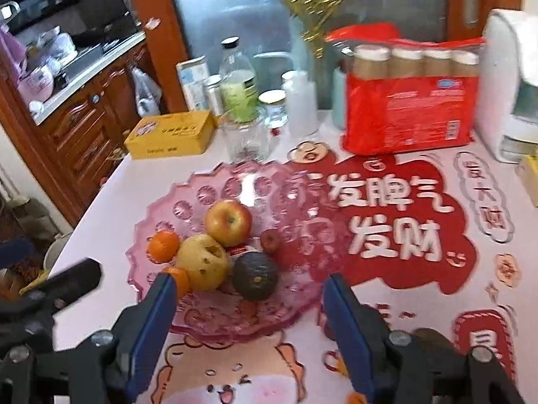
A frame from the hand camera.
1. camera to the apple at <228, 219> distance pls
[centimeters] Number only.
39.5
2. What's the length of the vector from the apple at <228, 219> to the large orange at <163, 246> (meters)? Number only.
0.093
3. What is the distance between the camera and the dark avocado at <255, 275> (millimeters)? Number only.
316
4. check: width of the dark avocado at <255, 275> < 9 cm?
Yes
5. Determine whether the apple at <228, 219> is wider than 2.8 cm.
Yes
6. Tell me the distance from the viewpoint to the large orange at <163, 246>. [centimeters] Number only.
36.2
